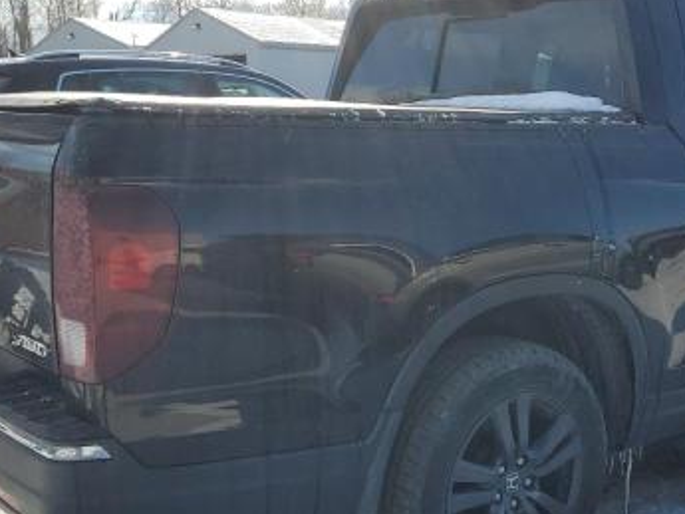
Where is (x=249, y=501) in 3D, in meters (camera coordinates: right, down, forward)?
(-0.23, 0.60, 2.41)

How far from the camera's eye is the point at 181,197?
88.2 inches

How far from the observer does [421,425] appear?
106 inches

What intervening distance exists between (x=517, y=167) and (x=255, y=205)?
85 cm

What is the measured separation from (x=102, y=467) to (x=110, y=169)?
0.66m

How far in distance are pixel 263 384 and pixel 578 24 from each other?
193 centimetres

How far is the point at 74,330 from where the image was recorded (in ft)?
7.42

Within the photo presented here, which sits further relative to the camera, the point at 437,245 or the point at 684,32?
the point at 684,32

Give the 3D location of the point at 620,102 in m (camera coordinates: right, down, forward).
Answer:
(0.96, -0.54, 3.33)

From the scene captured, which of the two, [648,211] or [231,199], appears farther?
[648,211]

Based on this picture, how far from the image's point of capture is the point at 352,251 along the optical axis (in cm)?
244

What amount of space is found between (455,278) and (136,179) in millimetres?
889

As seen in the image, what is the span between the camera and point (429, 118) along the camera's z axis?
2.68 metres

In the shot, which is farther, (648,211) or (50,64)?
(50,64)

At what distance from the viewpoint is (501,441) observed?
2865 millimetres

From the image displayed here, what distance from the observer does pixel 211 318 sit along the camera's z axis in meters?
2.29

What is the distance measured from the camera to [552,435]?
9.70 ft

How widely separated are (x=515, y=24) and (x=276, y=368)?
1982 mm

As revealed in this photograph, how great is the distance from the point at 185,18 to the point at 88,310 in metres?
37.0

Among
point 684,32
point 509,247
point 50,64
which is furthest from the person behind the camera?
point 50,64

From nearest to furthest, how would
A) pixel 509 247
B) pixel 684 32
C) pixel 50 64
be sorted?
pixel 509 247
pixel 684 32
pixel 50 64

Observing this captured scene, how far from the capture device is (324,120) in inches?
96.7

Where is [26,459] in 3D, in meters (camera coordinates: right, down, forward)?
(-0.71, 0.46, 2.30)
